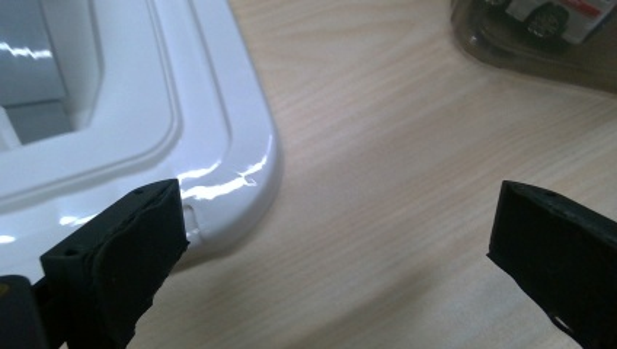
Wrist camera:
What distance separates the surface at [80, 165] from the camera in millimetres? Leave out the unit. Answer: 116
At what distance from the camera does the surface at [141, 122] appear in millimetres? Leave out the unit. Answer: 130
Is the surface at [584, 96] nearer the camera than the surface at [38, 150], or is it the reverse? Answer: surface at [38, 150]
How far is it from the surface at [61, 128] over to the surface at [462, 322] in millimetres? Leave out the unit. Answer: 165
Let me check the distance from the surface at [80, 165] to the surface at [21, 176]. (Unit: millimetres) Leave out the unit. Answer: 19
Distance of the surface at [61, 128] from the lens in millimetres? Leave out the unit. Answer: 120
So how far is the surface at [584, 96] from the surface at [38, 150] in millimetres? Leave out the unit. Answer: 240
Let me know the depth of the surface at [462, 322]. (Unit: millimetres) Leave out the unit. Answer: 110
